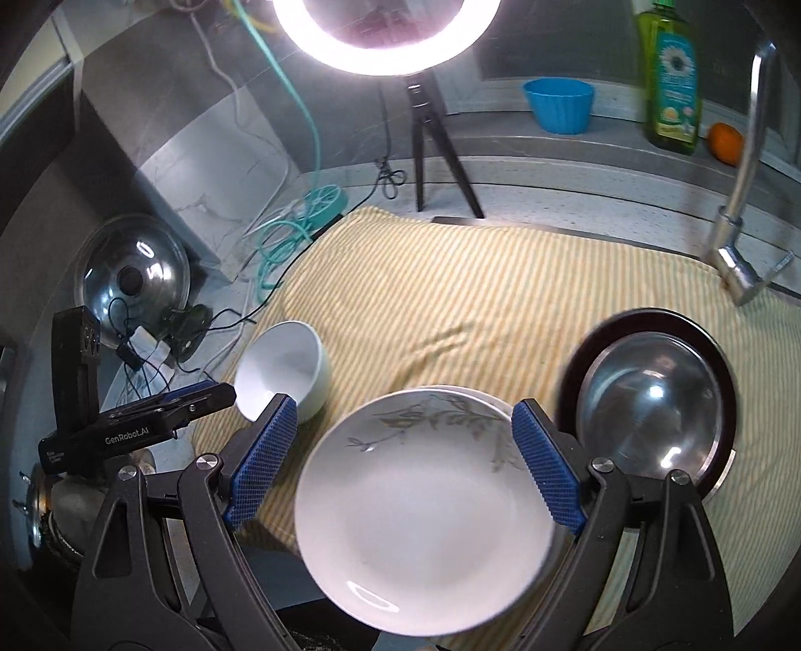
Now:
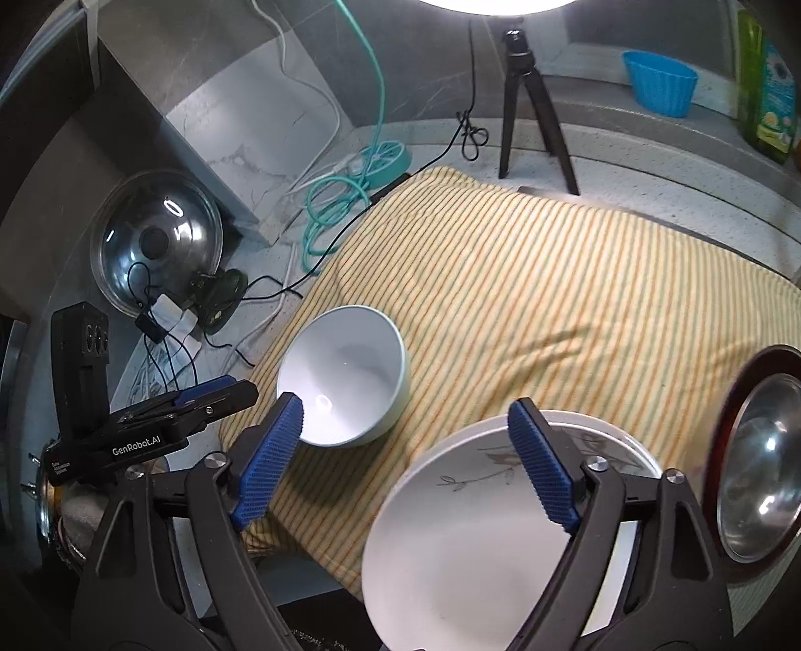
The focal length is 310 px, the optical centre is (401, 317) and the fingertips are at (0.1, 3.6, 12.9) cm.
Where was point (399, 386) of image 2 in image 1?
[316, 378]
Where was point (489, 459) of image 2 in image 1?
[384, 424]
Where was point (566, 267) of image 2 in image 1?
[458, 278]
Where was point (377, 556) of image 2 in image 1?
[306, 512]
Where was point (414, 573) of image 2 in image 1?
[338, 524]
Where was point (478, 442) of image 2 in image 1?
[373, 410]
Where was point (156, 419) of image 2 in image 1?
[145, 413]
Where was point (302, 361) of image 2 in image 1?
[252, 369]
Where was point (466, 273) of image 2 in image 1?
[379, 292]
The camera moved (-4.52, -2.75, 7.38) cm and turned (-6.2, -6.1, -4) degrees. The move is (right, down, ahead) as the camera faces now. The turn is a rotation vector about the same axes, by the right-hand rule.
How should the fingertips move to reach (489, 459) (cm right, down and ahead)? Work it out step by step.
Same point in image 1: (384, 424)
Lens distortion: too large to triangulate
Estimated depth ≈ 16.2 cm
Right of the camera ≈ 5.1 cm
Down from the camera ≈ 8.3 cm
Offset = (right, down, depth) - fingertips = (5.1, 8.3, 16.2) - (0.1, 3.6, 12.9) = (5.0, 4.7, 3.3) cm
Between the fingers? no
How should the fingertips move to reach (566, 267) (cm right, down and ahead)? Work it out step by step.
Same point in image 1: (458, 278)
Lens distortion: too large to triangulate
Estimated depth ≈ 24.5 cm
Right of the camera ≈ 14.7 cm
Down from the camera ≈ -4.5 cm
Offset = (right, down, depth) - fingertips = (14.7, -4.5, 24.5) - (0.1, 3.6, 12.9) = (14.6, -8.1, 11.6) cm
Between the fingers? no
